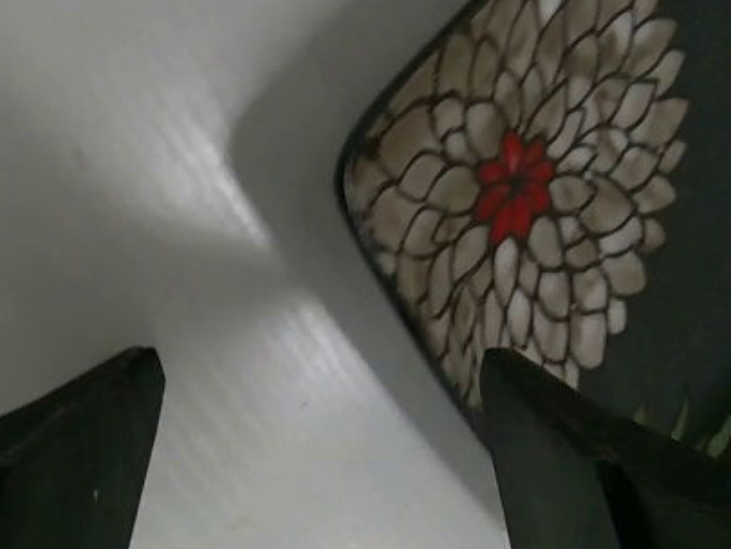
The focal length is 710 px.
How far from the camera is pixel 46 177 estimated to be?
0.132m

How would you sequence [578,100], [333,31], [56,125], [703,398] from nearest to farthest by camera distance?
[56,125]
[333,31]
[578,100]
[703,398]

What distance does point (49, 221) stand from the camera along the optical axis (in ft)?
0.438

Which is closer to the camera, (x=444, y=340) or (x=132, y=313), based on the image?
(x=132, y=313)

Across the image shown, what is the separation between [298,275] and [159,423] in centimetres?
4.5

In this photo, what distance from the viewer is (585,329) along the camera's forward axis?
0.693ft

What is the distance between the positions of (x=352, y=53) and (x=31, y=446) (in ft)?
0.354

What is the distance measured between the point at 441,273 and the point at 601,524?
0.094 meters

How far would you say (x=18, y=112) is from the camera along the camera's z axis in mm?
127

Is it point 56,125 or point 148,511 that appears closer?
point 56,125

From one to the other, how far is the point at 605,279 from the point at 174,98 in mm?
136

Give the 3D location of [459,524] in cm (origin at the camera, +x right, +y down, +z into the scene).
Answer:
(2.8, 7.5, 21.3)

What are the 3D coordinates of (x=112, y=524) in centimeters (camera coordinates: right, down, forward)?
(-4.3, 4.3, 11.8)

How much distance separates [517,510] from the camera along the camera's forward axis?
0.121 m

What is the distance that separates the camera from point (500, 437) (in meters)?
0.133

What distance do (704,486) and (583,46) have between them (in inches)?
5.36

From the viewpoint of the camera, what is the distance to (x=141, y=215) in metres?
0.143

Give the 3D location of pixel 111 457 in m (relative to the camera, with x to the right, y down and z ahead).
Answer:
(-0.043, 0.031, 0.117)

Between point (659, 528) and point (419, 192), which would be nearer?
point (659, 528)

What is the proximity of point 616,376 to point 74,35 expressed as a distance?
180 mm

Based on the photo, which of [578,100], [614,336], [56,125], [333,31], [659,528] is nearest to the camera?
[659,528]

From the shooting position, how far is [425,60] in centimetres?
14.6

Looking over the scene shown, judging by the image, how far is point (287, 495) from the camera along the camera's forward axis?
0.177 metres
